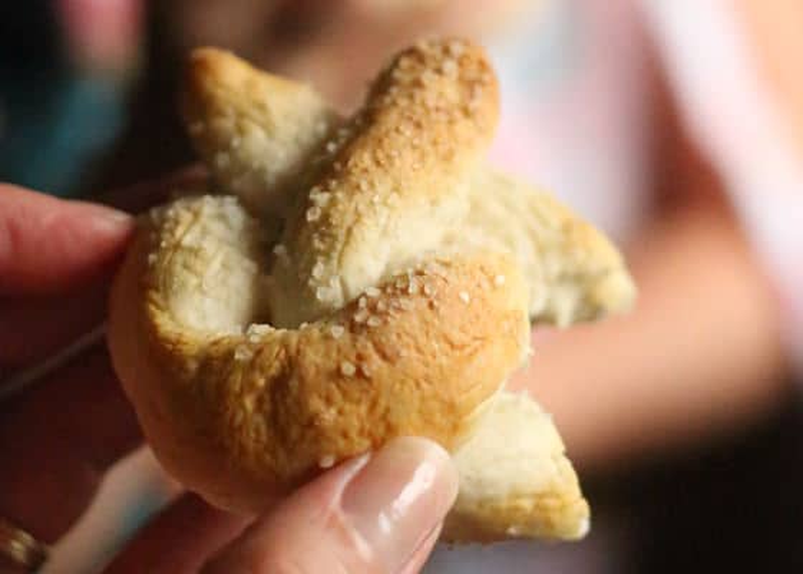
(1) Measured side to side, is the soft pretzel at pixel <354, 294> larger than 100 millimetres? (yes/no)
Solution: no
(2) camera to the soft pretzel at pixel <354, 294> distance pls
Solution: 188 millimetres
